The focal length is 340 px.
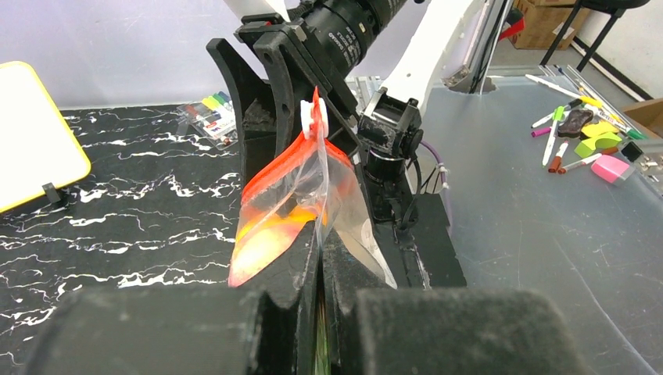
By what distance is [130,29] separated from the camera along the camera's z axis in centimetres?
61.4

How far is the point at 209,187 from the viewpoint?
1.802 feet

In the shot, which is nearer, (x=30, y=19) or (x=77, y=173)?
(x=77, y=173)

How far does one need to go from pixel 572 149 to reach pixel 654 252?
0.215 metres

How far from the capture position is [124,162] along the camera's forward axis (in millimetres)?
584

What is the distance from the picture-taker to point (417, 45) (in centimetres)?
45.6

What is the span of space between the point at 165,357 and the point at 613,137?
0.797 m

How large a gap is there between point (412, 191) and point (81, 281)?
1.620 feet

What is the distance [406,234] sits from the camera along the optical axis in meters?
0.495

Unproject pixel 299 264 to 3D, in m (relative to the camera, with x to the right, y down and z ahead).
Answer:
(-0.007, 0.021, 0.098)

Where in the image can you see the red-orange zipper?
[278, 168]

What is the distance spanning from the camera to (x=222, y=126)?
63.4cm

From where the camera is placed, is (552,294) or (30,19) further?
(30,19)

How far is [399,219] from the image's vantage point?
0.503 metres

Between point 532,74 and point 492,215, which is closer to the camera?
point 492,215

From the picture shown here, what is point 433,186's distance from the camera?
0.558m

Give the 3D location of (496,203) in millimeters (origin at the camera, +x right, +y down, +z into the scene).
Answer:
(275, 21, 539)
